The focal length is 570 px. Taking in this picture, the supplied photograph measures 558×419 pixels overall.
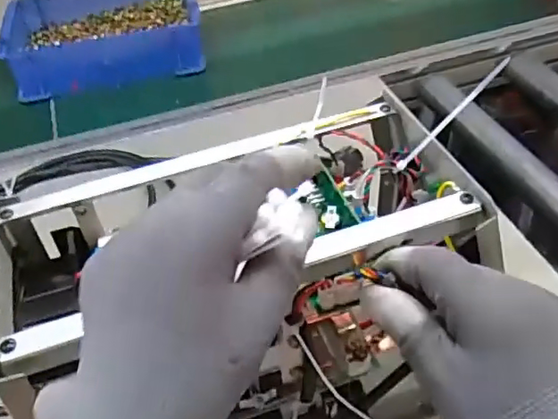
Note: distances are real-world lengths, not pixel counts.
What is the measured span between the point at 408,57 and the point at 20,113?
611mm

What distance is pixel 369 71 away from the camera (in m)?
0.879

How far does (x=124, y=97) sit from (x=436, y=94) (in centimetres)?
47.0

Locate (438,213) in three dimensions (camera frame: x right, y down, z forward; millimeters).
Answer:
(89, 2, 321)

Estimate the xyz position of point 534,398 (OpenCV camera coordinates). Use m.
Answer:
(0.108, 0.080, 0.244)

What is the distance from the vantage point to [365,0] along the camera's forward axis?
103.3 centimetres

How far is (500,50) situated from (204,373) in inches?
33.69

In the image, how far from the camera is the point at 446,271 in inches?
10.65

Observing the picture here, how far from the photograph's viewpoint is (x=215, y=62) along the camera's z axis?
95.8 centimetres

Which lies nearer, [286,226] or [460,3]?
[286,226]

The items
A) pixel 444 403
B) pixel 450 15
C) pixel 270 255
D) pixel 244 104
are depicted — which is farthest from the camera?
pixel 450 15

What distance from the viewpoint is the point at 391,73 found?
88.3 centimetres

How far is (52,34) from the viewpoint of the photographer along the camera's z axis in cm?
92.6

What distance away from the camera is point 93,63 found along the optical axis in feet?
2.784

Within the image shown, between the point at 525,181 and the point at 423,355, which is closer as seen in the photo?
the point at 423,355

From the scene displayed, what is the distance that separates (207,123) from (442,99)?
35.2 cm

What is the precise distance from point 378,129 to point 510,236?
253 mm

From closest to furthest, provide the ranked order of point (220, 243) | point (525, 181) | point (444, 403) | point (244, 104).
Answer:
point (220, 243)
point (444, 403)
point (525, 181)
point (244, 104)

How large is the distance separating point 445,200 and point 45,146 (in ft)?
1.983

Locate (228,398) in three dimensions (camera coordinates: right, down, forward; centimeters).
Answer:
(-1.9, 7.2, 22.0)

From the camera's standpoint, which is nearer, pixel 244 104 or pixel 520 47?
pixel 244 104

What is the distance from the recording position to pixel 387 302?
0.963 ft

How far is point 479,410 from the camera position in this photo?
0.839 ft
